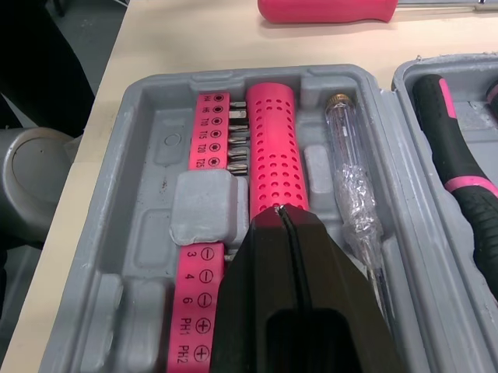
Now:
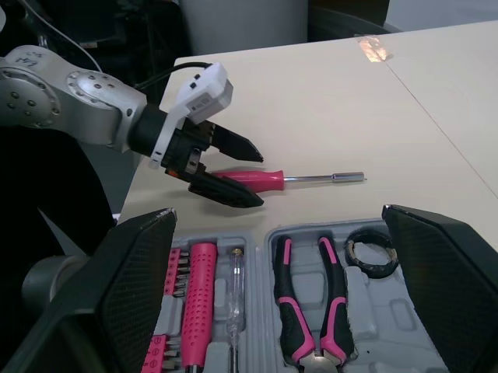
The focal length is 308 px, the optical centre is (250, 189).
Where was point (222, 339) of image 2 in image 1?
hidden
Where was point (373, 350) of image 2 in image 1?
out of view
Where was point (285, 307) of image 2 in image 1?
[472, 195]
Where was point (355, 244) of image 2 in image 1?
out of view
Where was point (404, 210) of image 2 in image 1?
on the gripper
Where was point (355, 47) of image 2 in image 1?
out of view
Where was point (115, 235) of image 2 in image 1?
on the gripper
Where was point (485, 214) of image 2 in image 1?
out of view
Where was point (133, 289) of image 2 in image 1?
on the gripper
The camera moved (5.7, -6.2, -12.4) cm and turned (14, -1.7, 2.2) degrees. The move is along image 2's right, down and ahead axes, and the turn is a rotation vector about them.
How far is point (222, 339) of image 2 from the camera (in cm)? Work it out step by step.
In image 1: hidden, so can't triangulate
Depth ~ 22.2 cm
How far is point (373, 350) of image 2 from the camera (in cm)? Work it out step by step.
In image 1: out of view, so can't triangulate
Depth ~ 20.6 cm
